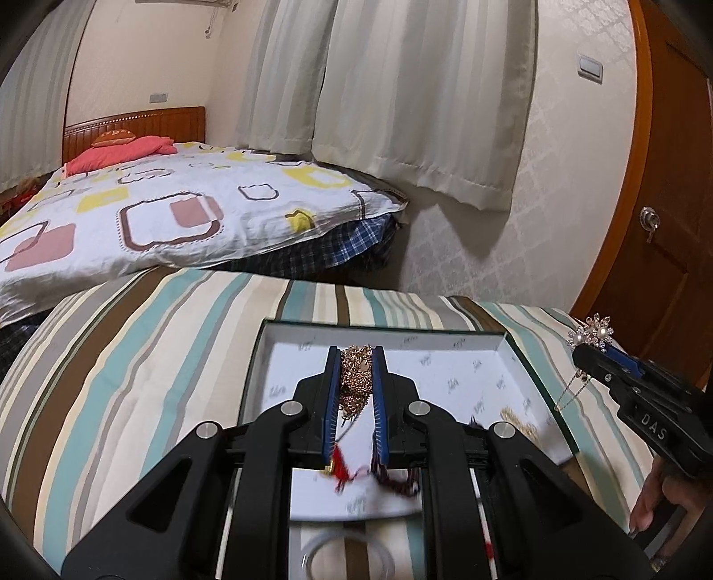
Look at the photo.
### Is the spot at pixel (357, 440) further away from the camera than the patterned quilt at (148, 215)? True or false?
false

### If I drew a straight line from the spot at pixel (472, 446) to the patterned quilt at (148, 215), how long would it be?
About 0.701 m apart.

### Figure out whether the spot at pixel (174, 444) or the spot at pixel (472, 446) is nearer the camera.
the spot at pixel (472, 446)

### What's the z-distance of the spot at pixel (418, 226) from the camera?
Roughly 1.012 m.

